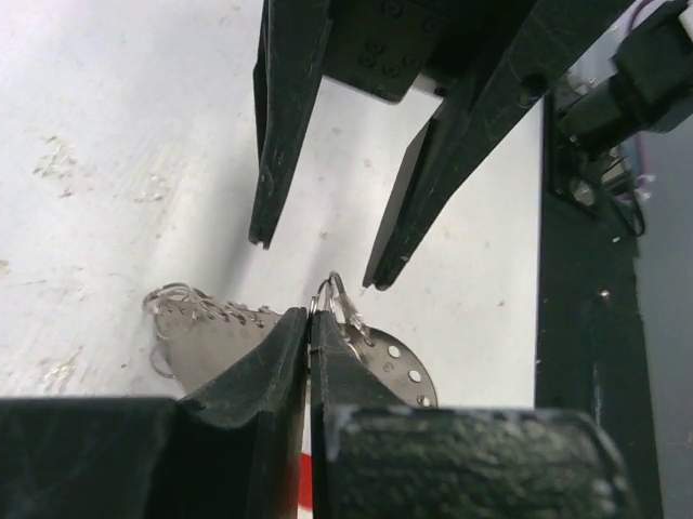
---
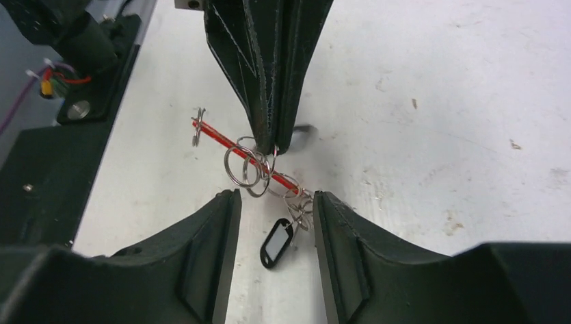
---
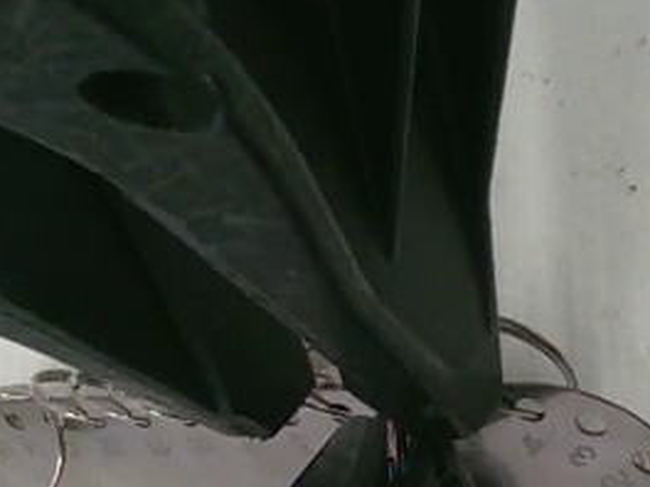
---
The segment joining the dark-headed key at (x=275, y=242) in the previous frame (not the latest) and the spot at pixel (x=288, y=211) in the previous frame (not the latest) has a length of 0.032 m.
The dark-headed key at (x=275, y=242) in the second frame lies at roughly 0.245 m from the camera.
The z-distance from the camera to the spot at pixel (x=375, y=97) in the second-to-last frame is 0.309 m.
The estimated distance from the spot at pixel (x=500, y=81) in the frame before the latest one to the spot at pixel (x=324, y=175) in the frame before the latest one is 0.200 m.
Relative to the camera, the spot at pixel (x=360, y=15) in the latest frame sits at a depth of 0.103 m.
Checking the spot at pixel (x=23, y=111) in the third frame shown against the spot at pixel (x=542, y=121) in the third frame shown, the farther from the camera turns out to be the spot at pixel (x=542, y=121) in the third frame shown.
